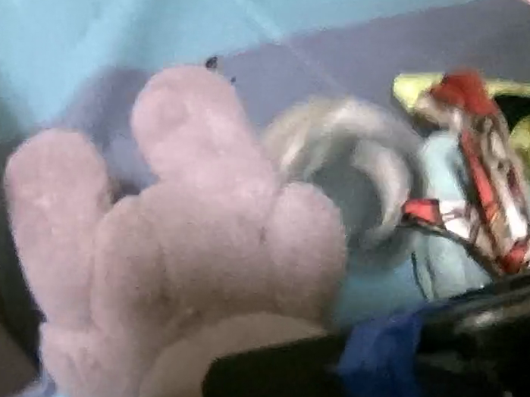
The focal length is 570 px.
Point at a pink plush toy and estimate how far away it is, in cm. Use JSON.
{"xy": [223, 257], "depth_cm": 15.4}
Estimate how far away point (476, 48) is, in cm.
36.7
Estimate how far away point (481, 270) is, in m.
0.22
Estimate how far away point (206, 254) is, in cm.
15.2
